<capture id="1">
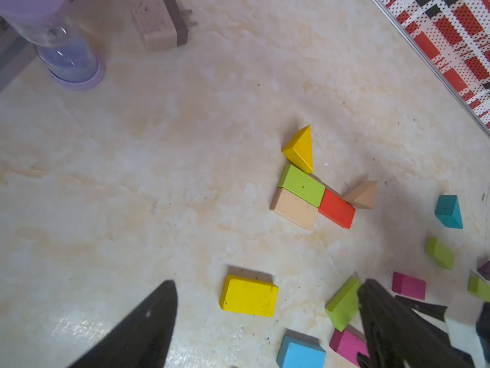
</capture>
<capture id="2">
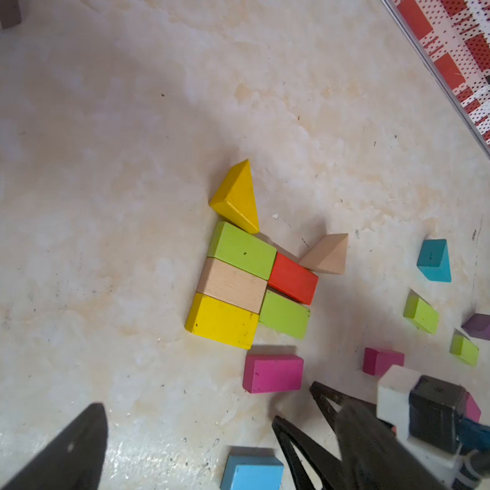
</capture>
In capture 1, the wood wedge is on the right.
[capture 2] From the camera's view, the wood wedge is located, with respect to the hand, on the right.
